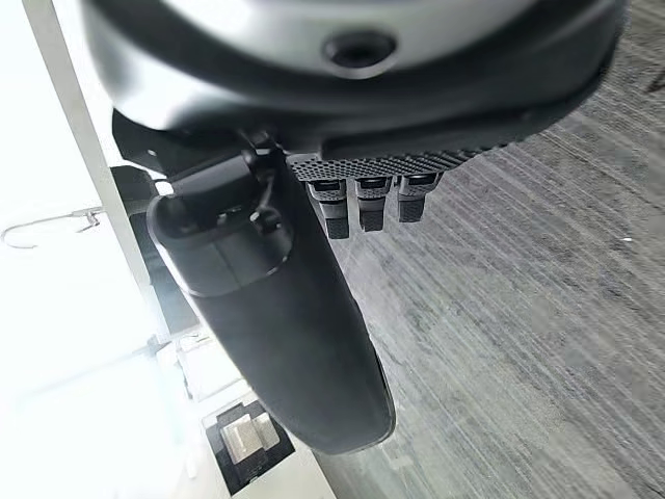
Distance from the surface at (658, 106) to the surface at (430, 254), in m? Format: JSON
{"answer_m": 0.49}
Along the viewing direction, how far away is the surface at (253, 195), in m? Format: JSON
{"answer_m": 0.06}
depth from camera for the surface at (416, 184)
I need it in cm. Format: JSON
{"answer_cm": 16}
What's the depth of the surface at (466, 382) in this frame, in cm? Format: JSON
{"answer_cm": 87}
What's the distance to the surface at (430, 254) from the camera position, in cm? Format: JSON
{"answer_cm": 84}
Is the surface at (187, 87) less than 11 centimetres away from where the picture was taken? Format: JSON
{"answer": true}
